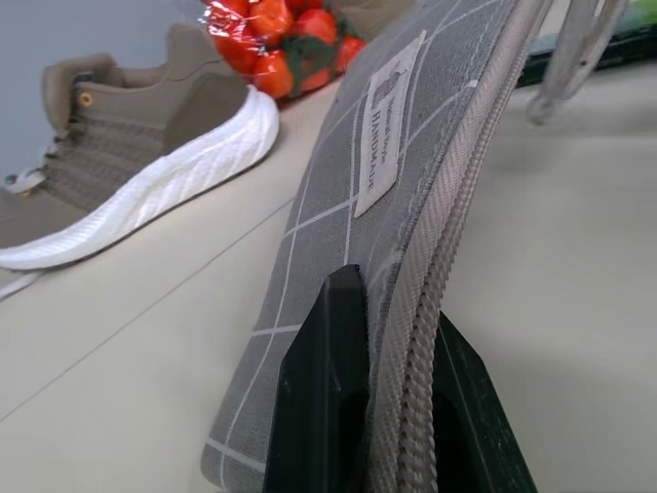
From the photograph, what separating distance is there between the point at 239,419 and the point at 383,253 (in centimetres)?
7.1

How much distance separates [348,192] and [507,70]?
0.174ft

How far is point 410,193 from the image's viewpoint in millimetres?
79

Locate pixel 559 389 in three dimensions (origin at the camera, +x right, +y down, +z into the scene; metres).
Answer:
(0.064, 0.039, 0.111)

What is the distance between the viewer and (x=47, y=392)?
0.681 ft

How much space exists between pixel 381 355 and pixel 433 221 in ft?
0.078

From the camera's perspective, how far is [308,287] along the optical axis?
122 mm

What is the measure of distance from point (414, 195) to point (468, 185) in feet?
0.033

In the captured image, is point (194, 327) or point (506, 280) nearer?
point (506, 280)

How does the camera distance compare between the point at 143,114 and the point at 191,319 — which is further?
the point at 143,114

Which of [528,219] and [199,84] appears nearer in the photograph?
[528,219]

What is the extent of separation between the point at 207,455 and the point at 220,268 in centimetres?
12.2

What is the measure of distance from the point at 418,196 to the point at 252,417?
73 mm

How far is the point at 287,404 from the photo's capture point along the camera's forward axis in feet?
0.203

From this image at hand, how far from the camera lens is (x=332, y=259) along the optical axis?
116 mm

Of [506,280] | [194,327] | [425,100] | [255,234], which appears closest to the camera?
[425,100]

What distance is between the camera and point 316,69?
403mm

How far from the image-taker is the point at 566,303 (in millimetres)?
129

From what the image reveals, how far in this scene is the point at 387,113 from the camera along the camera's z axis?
0.395 ft

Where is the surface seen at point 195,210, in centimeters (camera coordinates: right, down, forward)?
(-10.1, -2.9, 31.2)

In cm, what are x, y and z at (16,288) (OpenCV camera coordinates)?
(-25.7, 3.4, 33.4)

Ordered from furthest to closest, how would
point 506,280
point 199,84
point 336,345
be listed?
point 199,84 > point 506,280 > point 336,345

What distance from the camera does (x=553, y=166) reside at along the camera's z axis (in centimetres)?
18.4
